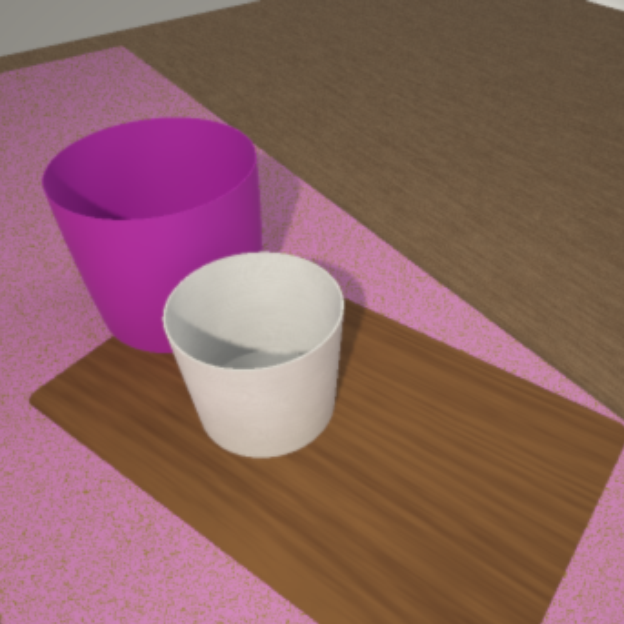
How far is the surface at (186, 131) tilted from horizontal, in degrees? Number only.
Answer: 89
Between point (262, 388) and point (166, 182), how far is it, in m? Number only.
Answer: 0.442
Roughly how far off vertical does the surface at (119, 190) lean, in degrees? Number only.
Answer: 3
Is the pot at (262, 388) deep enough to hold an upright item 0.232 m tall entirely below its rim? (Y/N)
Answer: N.
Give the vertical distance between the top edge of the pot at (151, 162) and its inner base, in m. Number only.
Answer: 0.205
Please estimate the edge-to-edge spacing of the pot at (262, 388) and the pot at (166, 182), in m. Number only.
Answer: 0.023
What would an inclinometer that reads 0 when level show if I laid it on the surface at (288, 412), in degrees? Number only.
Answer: 85
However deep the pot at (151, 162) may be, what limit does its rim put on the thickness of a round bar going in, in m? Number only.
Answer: 0.250
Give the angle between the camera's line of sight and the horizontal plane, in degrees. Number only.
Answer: 41
